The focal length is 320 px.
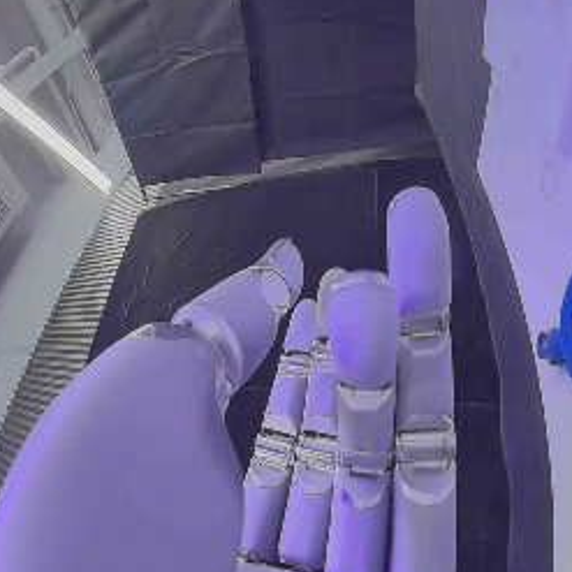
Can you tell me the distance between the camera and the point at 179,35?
88.5cm

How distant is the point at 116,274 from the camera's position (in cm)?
119.7

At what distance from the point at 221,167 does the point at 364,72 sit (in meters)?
0.612

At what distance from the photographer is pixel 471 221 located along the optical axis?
372mm

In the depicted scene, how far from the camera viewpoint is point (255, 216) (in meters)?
1.159

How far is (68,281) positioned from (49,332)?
0.250m

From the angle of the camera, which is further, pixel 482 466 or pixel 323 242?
pixel 323 242

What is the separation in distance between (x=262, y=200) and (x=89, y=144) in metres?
1.877

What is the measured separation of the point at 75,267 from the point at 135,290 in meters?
0.559

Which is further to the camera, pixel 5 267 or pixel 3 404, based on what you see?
pixel 5 267

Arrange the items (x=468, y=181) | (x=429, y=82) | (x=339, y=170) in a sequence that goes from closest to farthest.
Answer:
1. (x=468, y=181)
2. (x=429, y=82)
3. (x=339, y=170)

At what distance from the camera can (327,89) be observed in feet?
3.351

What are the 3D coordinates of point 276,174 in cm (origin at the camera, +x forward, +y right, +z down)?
(126.8, -2.9, -35.7)

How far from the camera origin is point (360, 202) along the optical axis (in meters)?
1.071

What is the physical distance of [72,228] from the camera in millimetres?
1608

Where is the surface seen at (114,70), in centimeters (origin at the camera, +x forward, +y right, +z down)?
(95.0, -55.6, -64.9)

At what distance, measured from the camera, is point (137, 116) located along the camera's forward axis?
3.581 feet

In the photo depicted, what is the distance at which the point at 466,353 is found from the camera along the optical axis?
757 millimetres

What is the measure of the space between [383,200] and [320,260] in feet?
0.934

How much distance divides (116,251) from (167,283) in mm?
441

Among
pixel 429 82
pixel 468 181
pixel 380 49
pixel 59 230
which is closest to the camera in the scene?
pixel 468 181

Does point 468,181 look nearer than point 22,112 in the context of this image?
Yes

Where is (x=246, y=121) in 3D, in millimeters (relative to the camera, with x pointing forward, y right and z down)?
(1108, -123, -478)
